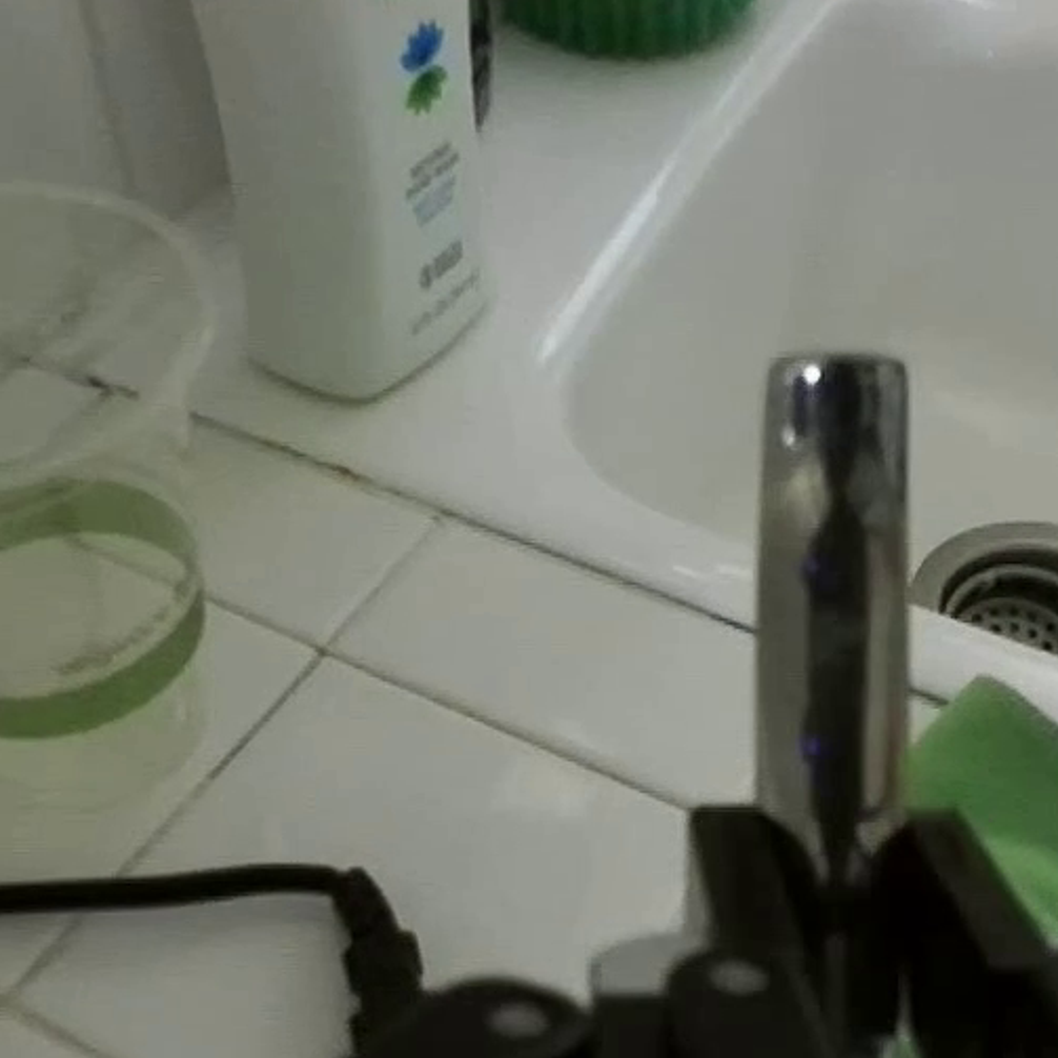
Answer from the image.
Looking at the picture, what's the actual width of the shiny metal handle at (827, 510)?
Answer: 1.6 centimeters
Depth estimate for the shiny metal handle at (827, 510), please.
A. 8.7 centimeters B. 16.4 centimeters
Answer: B
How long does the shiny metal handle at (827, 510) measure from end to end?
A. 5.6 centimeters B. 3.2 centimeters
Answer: A
